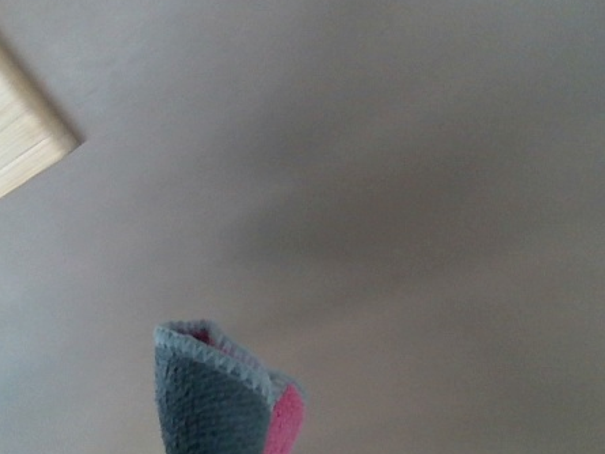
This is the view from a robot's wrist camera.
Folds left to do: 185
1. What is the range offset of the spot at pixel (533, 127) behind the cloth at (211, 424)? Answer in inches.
The spot at pixel (533, 127) sits 8.9 inches further back.
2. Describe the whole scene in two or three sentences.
A plain, greyish-brown surface with soft shadows fills most of the view. At the bottom, left of centre, a folded piece of dark grey and pink fabric with a lighter grey stitched edge pokes into the frame. The corner of a pale, wood-like object shows at the upper left edge.
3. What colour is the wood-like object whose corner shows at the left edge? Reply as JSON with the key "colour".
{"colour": "light tan"}
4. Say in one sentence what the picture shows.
The picture shows a folded grey and pink cloth at the bottom and the corner of a pale wood-like object at the upper left, against a plain greyish-brown surface.
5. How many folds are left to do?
185 folds
